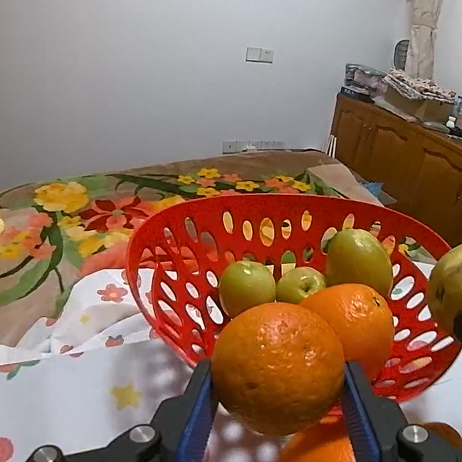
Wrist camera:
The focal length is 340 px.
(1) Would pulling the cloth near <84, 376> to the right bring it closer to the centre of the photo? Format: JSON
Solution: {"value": "yes"}
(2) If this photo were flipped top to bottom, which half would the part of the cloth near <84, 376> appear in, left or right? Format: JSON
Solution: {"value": "left"}
